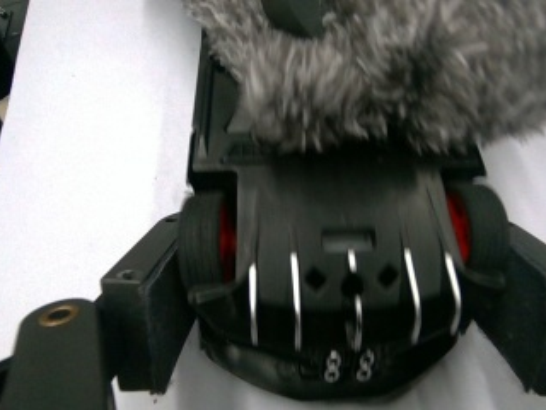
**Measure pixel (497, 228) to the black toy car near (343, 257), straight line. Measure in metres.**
Around 0.031 metres.

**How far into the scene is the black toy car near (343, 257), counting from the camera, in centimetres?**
The camera is 6.6 centimetres from the black toy car near (343, 257).

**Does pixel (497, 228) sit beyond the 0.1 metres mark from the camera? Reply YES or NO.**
NO

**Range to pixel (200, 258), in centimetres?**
Around 6.8 centimetres.

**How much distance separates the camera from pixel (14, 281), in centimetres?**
Somewhere near 10.9 centimetres.

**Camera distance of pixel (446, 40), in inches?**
Depth: 2.4 inches.

